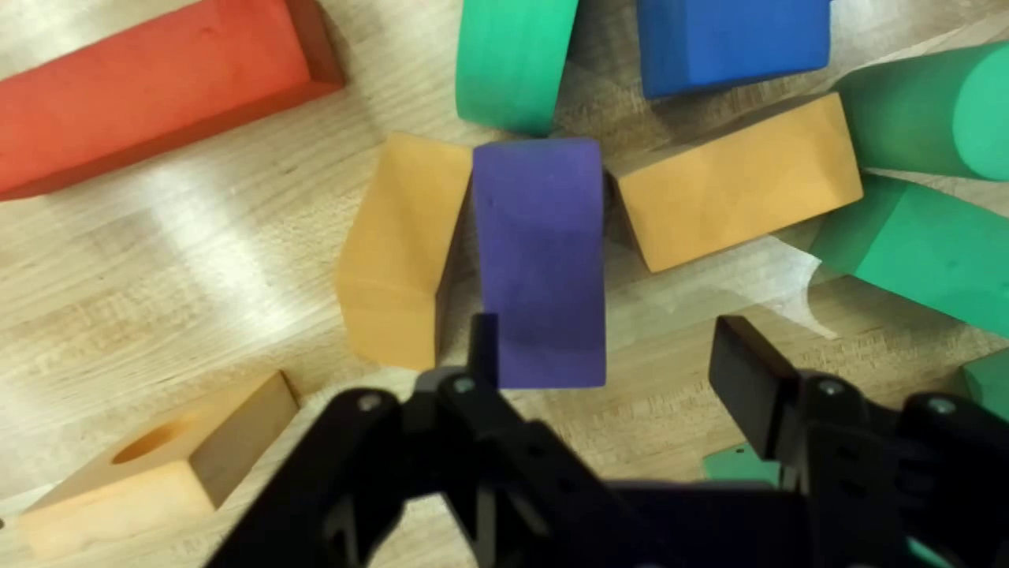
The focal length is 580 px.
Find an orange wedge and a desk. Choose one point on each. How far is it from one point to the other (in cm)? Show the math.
Orange wedge: at (402, 261), depth ≈ 21.5 cm
Desk: at (236, 308), depth ≈ 26.8 cm
Offset in the image plane ≈ 8.9 cm
Depth offset = 26.8 − 21.5 = 5.3 cm
Straight-line distance = √(offset in the image plane² + depth offset²) = √(8.9² + 5.3²) = 10.4 cm
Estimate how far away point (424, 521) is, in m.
0.289
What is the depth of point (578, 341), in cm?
19.0
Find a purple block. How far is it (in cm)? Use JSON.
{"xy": [543, 264], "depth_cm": 18.5}
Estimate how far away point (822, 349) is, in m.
0.253
